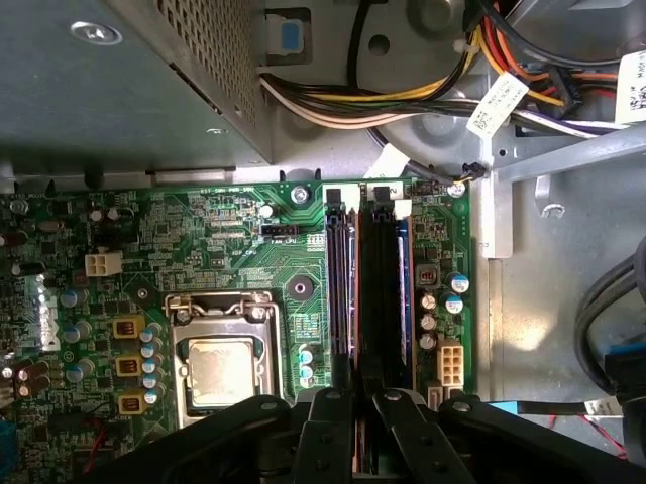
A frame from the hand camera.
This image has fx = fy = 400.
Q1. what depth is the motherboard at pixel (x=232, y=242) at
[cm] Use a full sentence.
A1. Seen from the camera, the motherboard at pixel (x=232, y=242) lies at a depth of 18.7 centimetres.

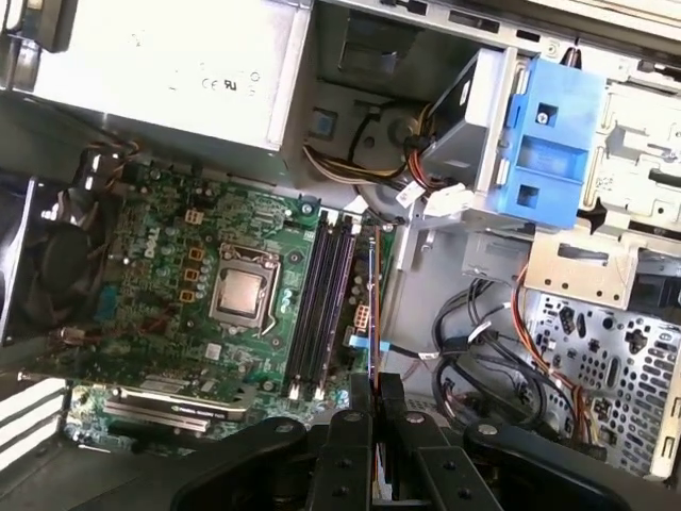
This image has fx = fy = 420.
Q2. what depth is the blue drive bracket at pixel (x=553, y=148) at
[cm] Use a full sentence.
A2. Seen from the camera, the blue drive bracket at pixel (x=553, y=148) lies at a depth of 22.1 centimetres.

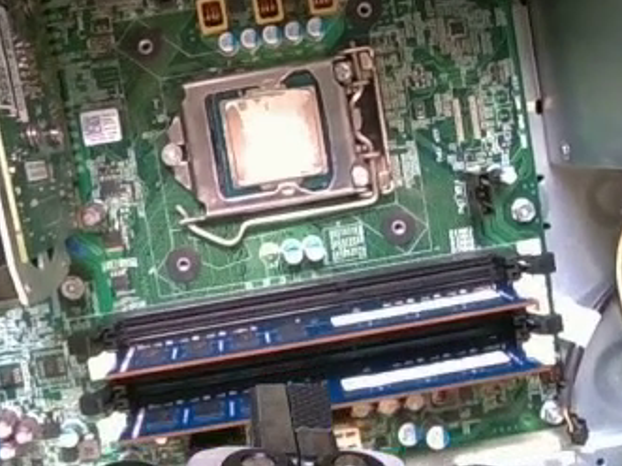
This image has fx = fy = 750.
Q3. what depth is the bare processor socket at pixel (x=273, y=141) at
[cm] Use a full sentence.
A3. Seen from the camera, the bare processor socket at pixel (x=273, y=141) lies at a depth of 24.9 centimetres.

